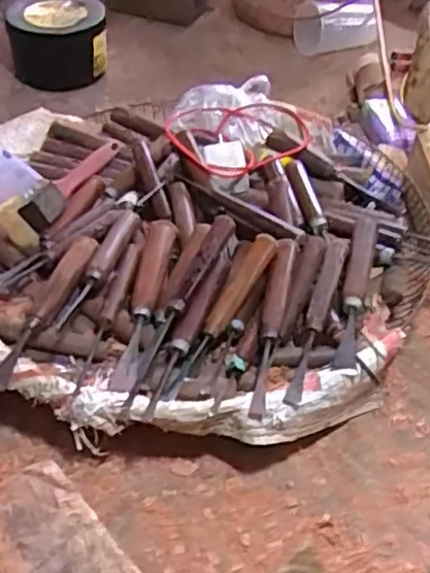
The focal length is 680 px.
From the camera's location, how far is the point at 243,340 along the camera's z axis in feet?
1.87

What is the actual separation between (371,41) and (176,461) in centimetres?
82.3

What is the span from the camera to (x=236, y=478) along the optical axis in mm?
548

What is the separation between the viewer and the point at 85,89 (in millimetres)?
1042

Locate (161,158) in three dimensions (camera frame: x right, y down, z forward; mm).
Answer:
(-61, -144, 771)

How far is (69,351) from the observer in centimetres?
57.7

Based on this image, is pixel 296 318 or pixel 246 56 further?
pixel 246 56

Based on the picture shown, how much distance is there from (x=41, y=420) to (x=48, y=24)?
2.196 ft

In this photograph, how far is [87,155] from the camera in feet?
2.48

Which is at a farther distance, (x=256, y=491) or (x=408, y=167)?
(x=408, y=167)

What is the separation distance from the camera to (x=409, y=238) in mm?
680

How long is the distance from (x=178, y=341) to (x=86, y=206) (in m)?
0.22

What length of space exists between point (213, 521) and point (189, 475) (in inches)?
1.76

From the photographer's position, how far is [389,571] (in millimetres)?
490

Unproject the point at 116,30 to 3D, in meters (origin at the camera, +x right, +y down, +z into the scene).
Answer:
(-0.177, -0.453, 1.218)

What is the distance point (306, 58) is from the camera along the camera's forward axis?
108.6 cm

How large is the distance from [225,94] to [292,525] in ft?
1.73

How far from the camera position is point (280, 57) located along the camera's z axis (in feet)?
3.59

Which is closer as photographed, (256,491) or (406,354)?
(256,491)

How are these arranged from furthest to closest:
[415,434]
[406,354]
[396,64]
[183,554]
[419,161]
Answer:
[396,64]
[419,161]
[406,354]
[415,434]
[183,554]

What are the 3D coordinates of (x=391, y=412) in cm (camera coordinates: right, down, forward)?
(15.4, 11.1, 59.4)

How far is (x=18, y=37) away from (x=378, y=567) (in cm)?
87.3

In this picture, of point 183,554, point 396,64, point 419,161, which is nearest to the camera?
point 183,554
